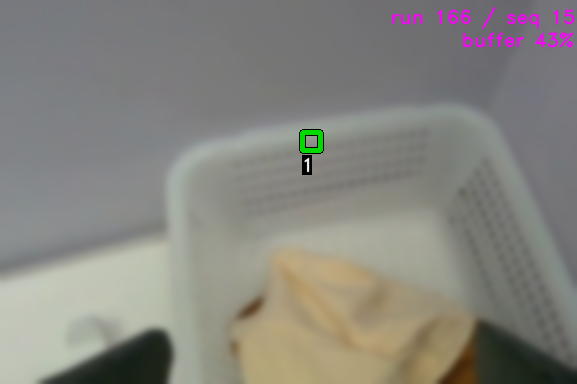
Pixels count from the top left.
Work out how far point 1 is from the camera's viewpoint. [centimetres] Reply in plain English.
Approximately 41.9 centimeters.
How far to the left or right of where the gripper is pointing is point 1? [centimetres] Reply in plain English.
Looks like 1.5 centimeters to the left.
